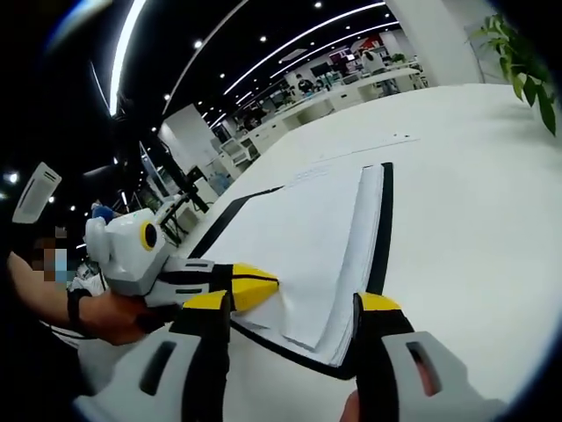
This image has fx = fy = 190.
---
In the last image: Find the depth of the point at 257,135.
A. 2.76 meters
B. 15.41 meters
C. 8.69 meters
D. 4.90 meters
A. 2.76 meters
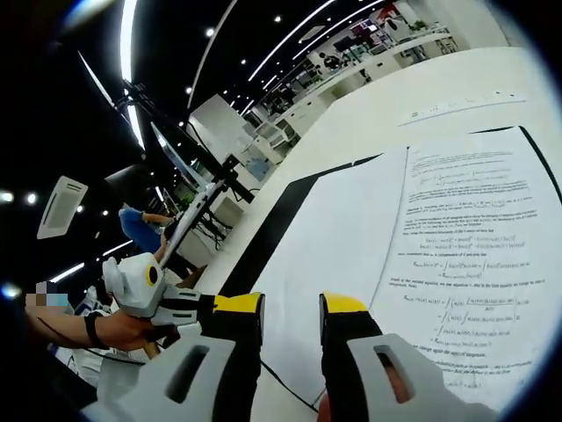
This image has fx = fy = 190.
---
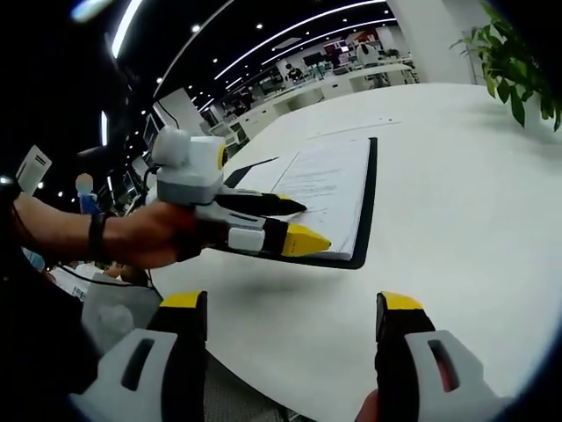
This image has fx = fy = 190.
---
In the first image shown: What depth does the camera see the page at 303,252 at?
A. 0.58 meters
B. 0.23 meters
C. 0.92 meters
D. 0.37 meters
B. 0.23 meters
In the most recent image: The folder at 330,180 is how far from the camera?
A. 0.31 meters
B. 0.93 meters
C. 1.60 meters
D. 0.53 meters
A. 0.31 meters
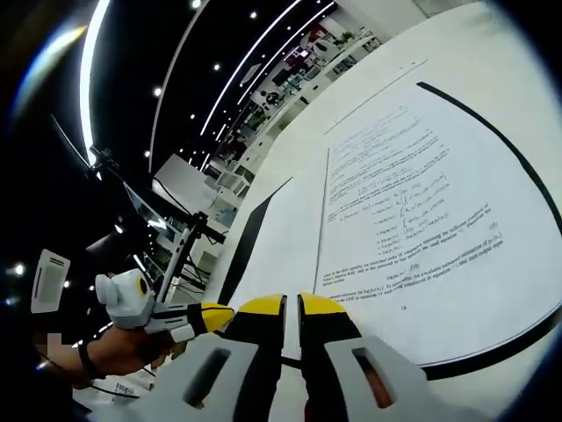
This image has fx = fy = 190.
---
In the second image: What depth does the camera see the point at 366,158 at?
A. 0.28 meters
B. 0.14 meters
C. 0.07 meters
A. 0.28 meters
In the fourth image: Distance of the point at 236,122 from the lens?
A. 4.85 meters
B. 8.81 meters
A. 4.85 meters
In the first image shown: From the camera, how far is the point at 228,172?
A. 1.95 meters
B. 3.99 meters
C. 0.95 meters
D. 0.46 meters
B. 3.99 meters
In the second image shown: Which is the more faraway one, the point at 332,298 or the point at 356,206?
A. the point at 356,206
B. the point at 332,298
A. the point at 356,206
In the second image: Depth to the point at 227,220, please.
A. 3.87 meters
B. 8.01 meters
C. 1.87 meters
C. 1.87 meters
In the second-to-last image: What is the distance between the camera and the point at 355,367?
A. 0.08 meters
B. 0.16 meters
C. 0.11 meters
C. 0.11 meters
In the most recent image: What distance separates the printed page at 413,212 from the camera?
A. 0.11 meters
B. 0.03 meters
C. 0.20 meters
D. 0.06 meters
A. 0.11 meters
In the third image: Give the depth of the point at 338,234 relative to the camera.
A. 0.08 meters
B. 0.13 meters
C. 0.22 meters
C. 0.22 meters
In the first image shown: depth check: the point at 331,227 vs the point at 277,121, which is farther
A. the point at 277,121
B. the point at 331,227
A. the point at 277,121
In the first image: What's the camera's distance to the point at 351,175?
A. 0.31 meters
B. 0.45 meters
A. 0.31 meters
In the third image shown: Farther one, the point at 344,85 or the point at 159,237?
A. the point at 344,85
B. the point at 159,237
A. the point at 344,85
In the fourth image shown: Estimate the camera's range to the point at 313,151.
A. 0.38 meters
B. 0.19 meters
A. 0.38 meters
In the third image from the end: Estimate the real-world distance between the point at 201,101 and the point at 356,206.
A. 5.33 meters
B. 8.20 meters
A. 5.33 meters
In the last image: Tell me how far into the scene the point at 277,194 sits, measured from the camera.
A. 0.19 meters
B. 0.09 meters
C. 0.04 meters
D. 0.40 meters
D. 0.40 meters
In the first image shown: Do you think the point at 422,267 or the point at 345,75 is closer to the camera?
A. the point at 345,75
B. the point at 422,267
B. the point at 422,267
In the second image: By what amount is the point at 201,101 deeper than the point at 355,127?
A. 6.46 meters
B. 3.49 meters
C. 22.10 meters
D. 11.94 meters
B. 3.49 meters
